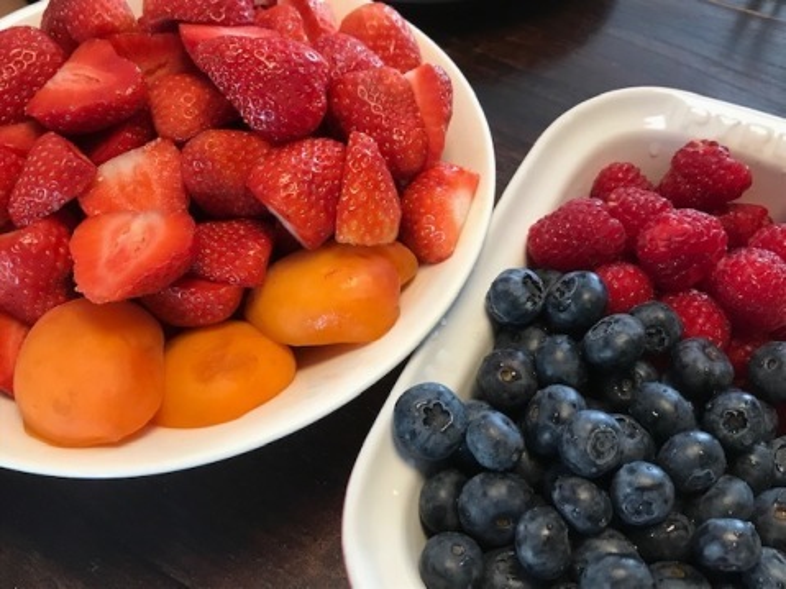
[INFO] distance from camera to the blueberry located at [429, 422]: 325 mm.
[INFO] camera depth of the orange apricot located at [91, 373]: 322 mm.
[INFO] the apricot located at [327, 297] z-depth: 339 mm.
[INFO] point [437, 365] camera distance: 350 mm.
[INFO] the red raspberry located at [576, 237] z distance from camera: 366 mm.
